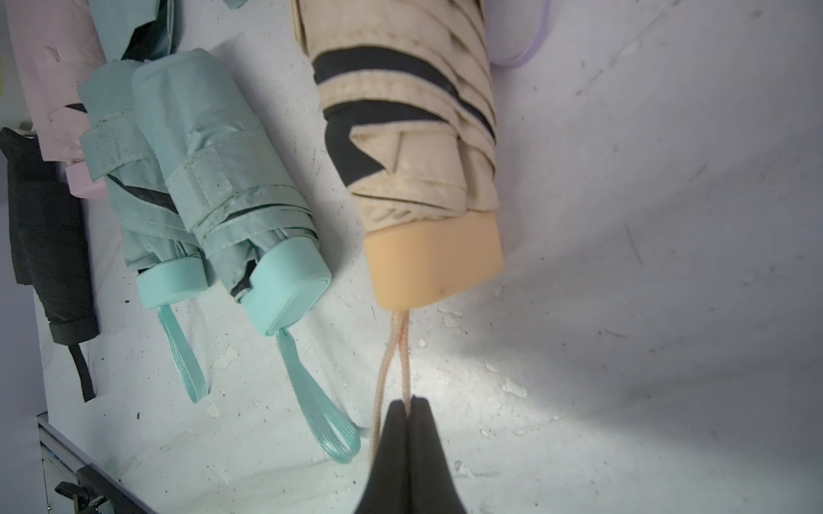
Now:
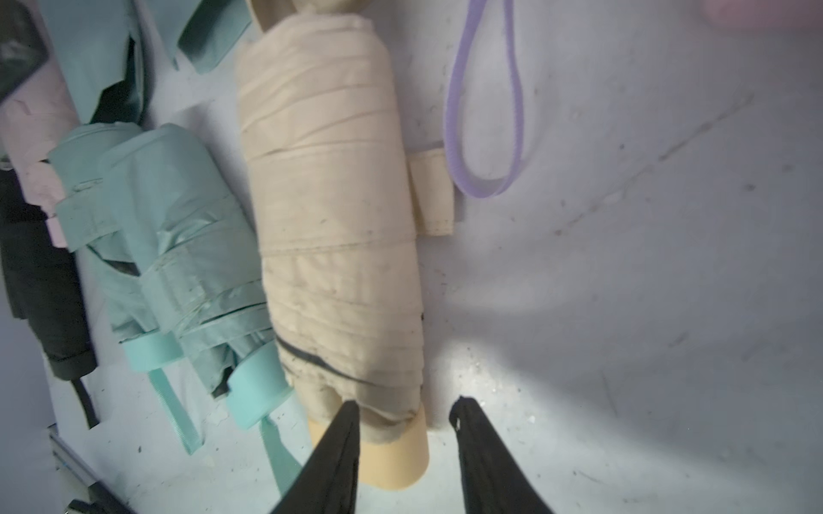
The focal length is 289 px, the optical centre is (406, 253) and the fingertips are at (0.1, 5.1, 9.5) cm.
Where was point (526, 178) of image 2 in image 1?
[549, 46]
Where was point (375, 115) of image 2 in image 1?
out of view
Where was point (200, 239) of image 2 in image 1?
[229, 142]
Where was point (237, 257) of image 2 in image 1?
[261, 162]
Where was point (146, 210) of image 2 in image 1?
[176, 117]
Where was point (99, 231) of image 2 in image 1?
[123, 158]
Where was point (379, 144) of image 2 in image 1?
out of view
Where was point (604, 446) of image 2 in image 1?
[628, 298]
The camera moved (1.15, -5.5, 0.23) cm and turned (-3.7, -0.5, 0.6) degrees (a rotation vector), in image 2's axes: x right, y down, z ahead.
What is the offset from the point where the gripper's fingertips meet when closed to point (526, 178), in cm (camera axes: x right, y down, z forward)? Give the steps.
Match in image 1: (549, 46)
Lens distortion: small
Corrected for the turn = (549, 46) rotated by (3.7, 0.5, -0.6) degrees = (557, 14)
Disparity in y = 14 - 178 = -164 px
Pixels from centre = 14 - 253 = -239 px
Depth = (focal length × move down - pixels from centre × move ahead) / disparity = (289 × (-5.5) - (-239) × 0.23) / (-164) = (-1589.5 - (-54.97)) / (-164) = -1534.53 / (-164) = 9.4 cm
Right of the camera = (x - centre x) × depth / focal length = (526 - 406) × 9.4 / 289 = 3.9 cm
Down from the camera = (y - centre y) × depth / focal length = (178 - 253) × 9.4 / 289 = -2.4 cm
Offset = (right, down, depth) - fingertips = (3.9, -2.4, 9.4) - (0.1, 5.1, 9.5) = (3.8, -7.5, -0.1) cm
Between the fingers? no
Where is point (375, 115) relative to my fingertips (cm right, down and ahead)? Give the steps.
Match in image 1: out of view, so can't triangulate
Depth by eye ≈ 8.7 cm
Right of the camera ≈ -0.9 cm
Down from the camera ≈ -3.9 cm
Offset = (right, down, depth) - fingertips = (-0.9, -3.9, 8.7) - (0.1, 5.1, 9.5) = (-1.0, -9.0, -0.8) cm
Between the fingers? no
